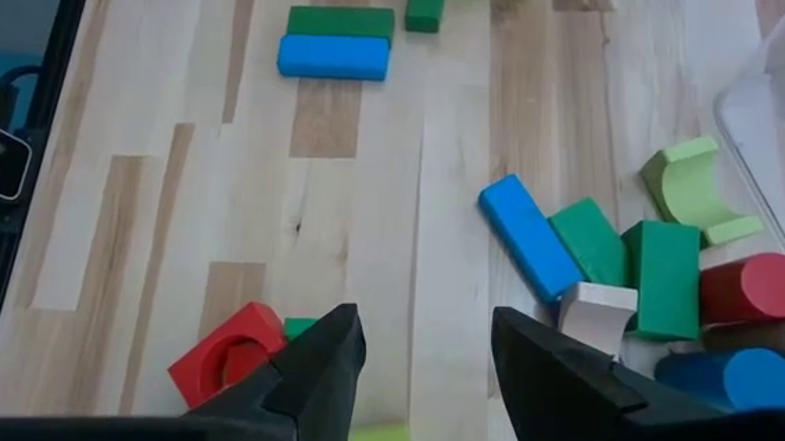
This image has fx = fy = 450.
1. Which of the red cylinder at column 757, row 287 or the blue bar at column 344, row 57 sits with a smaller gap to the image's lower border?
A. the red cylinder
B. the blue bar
A
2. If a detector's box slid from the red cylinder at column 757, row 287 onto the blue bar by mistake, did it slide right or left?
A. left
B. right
A
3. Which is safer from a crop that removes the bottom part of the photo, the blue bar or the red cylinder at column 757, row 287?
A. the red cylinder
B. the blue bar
B
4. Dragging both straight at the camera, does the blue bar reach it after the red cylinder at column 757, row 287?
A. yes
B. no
A
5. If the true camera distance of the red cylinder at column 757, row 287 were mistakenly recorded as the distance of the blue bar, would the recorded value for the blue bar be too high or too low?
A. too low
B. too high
A
